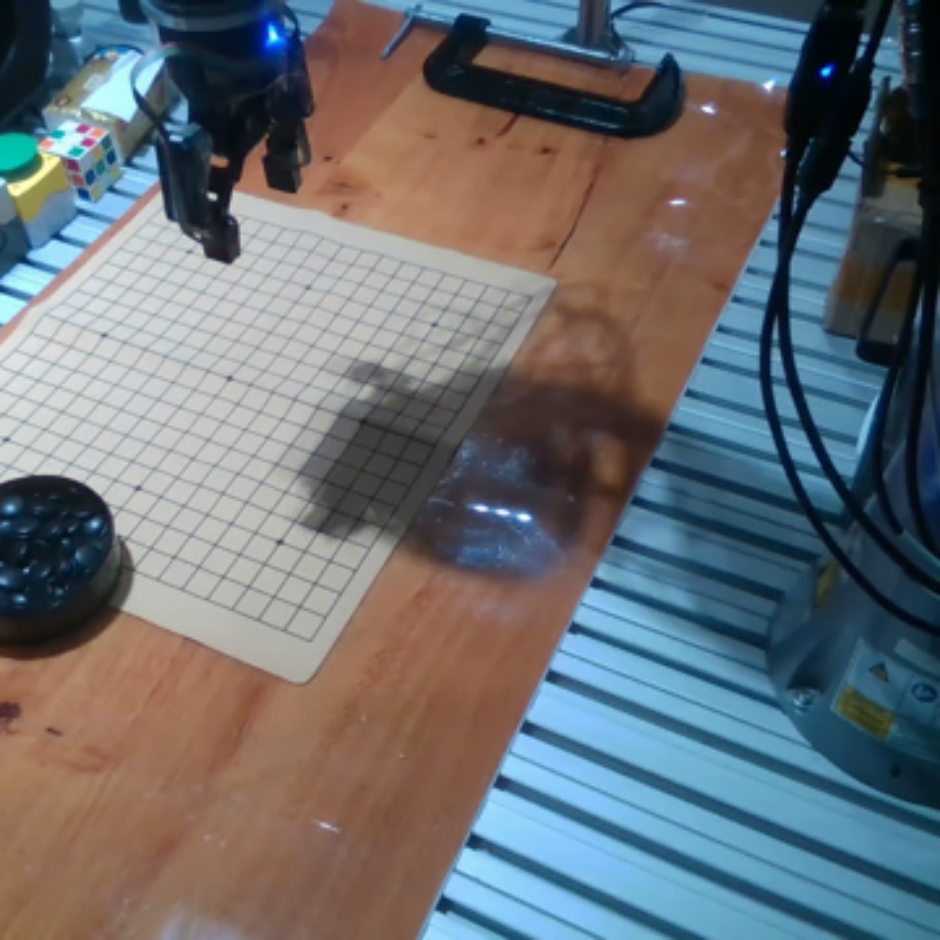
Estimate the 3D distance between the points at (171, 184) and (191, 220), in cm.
2.6
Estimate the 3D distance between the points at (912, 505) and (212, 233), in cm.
46.4
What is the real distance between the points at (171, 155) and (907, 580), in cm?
50.3
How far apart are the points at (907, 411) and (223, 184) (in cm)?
44.4
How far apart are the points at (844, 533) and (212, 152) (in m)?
0.463
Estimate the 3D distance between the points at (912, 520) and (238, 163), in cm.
46.5
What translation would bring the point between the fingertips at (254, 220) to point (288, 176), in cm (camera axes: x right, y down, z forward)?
2.2, -3.5, 1.5
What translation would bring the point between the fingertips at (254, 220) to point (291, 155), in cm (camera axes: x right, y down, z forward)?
2.6, -4.6, 0.0
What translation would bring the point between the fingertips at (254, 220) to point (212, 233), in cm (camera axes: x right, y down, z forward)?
-2.0, 2.0, -5.6
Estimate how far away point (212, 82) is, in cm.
72.6
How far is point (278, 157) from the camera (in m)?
0.854
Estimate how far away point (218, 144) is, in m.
0.759
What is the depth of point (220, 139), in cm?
75.7
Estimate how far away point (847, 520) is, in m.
0.727
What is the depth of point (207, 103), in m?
0.738
